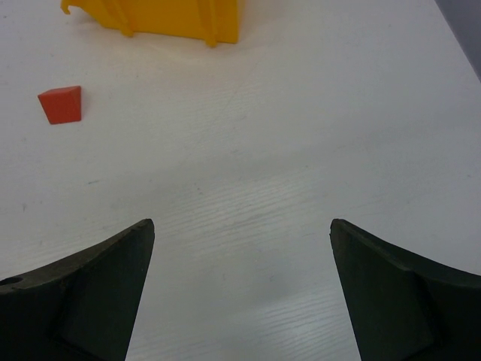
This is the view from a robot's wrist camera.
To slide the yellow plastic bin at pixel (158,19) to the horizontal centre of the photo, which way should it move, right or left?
right
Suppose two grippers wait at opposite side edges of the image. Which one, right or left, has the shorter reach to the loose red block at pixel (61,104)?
left
